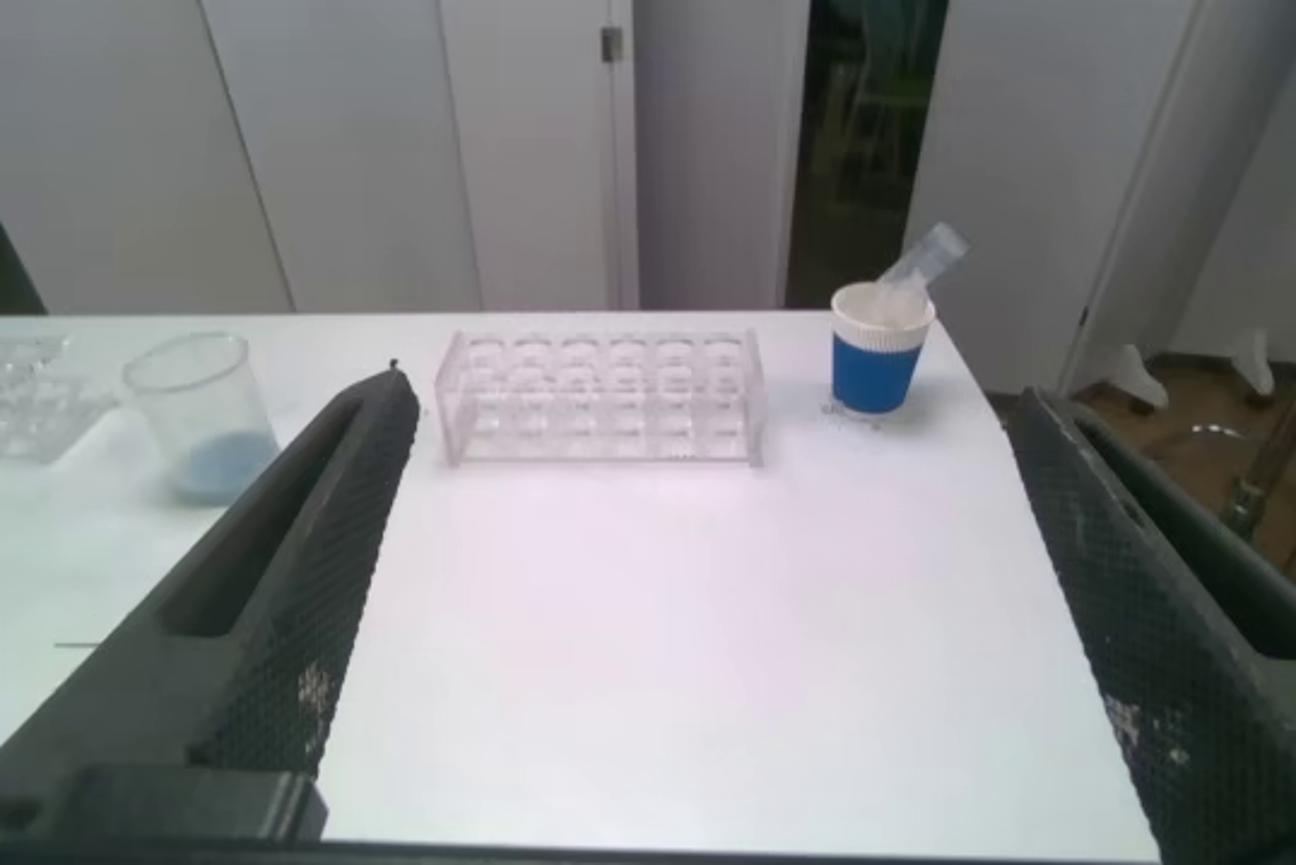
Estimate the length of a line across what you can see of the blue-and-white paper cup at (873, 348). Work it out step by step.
True size ≈ 6.4 cm
Endpoints: (834, 348), (921, 348)
Size in pixels = 921 - 834 = 87 px
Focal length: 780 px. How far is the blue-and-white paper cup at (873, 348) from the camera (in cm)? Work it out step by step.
Distance = focal length × true size / size in pixels = 780 × 6.4 / 87 = 57.4 cm
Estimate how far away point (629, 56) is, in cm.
107.3
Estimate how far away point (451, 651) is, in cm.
45.8
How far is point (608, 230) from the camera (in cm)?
121.7
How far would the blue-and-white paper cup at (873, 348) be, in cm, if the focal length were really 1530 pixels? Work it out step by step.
Distance = focal length × true size / size in pixels = 1530 × 6.4 / 87 = 112.6 cm
